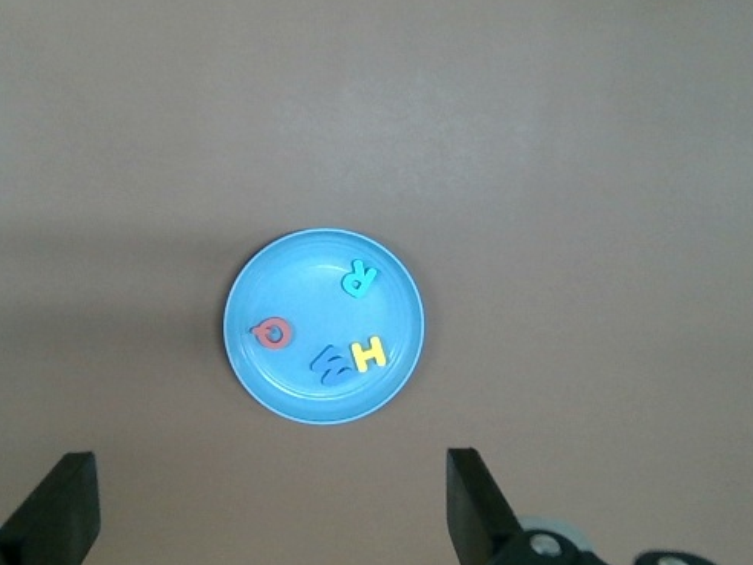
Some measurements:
1. How wide is the blue plate near (279, 279), so I know how far to open the claw?
A) 5.0 inches
B) 7.8 inches
B
2. What is the depth value of the blue plate near (279, 279)?
A) 10.8 inches
B) 5.0 inches
C) 23.5 inches
C
